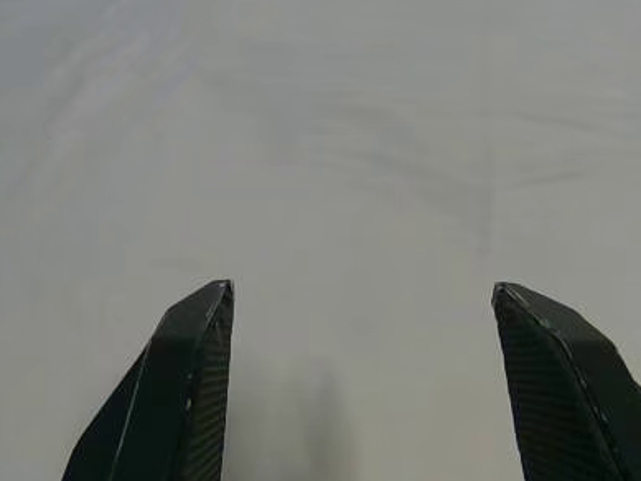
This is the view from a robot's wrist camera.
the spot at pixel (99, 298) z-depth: 0.356 metres.
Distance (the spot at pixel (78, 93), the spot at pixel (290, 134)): 0.147 metres.
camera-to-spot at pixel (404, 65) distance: 0.434 metres.
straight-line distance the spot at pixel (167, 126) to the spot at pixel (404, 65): 0.157 metres.
